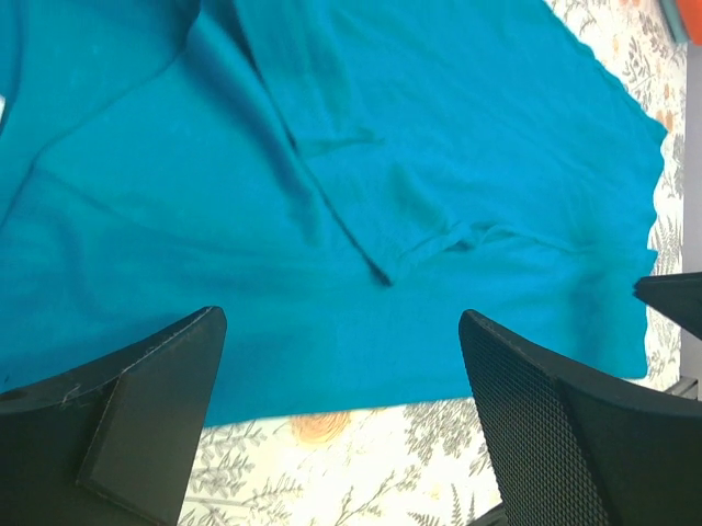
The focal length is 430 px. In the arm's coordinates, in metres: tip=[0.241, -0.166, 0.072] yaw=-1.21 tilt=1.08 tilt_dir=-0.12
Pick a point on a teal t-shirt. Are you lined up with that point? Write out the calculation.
Teal t-shirt: at (347, 174)
Going straight down, the gripper lands at: (261, 309)
Error right in the picture ≈ 0.038 m
Error up in the picture ≈ 0.064 m
Picture right, in the arm's axes = (cos(yaw), sin(yaw)) = (cos(-1.21), sin(-1.21)) = (0.353, -0.936)
Picture up, in the arm's axes = (-sin(yaw), cos(yaw)) = (0.936, 0.353)
Move = error right × picture right + error up × picture up = 0.038 × (0.353, -0.936) + 0.064 × (0.936, 0.353) = (0.073, -0.013) m
Goal = tip + move = (0.241, -0.166) + (0.073, -0.013) = (0.314, -0.179) m
Length of the move = √(0.073² + (-0.013)²) = 0.074 m
Lined up (within 0.02 m)? 0.074 ≥ 0.02, so no
